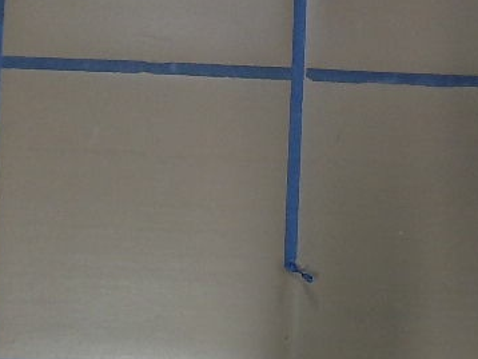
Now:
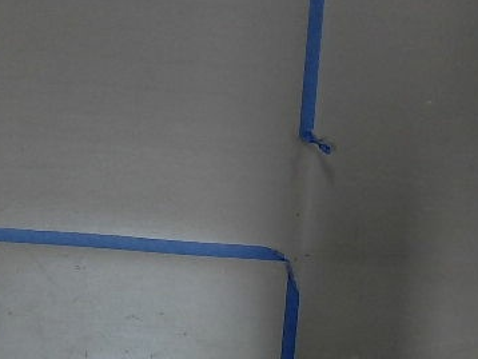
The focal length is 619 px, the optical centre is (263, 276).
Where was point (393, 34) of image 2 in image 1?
[364, 174]
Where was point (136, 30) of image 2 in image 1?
[135, 178]
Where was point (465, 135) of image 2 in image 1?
[435, 260]
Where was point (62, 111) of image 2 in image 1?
[68, 251]
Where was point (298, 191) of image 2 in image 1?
[285, 316]
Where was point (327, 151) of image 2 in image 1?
[310, 280]
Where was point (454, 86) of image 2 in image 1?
[422, 216]
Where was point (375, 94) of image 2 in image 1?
[351, 226]
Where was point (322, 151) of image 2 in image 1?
[305, 280]
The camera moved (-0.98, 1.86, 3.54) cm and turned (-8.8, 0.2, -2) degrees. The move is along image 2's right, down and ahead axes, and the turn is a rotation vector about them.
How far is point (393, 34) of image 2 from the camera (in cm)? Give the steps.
Same point in image 1: (364, 174)
Lens distortion: small
Corrected for the turn = (364, 174) rotated by (8.8, -0.2, 2) degrees = (371, 77)
Shift in y = 77 - 34 = 43 px
Pixels from centre = 77 - 276 = -199 px
Depth = (focal length · move down - pixels from centre · move ahead) / shift = (619 · 1.86 - (-199) · 3.54) / 43 = (1151.34 - (-704.46)) / 43 = 1855.8 / 43 = 43.2 cm
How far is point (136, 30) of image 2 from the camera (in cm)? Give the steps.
Same point in image 1: (135, 178)
Lens distortion: small
Corrected for the turn = (135, 178) rotated by (8.8, -0.2, 2) degrees = (133, 73)
Shift in y = 73 - 30 = 43 px
Pixels from centre = 73 - 276 = -203 px
Depth = (focal length · move down - pixels from centre · move ahead) / shift = (619 · 1.86 - (-203) · 3.54) / 43 = (1151.34 - (-718.62)) / 43 = 1869.96 / 43 = 43.5 cm
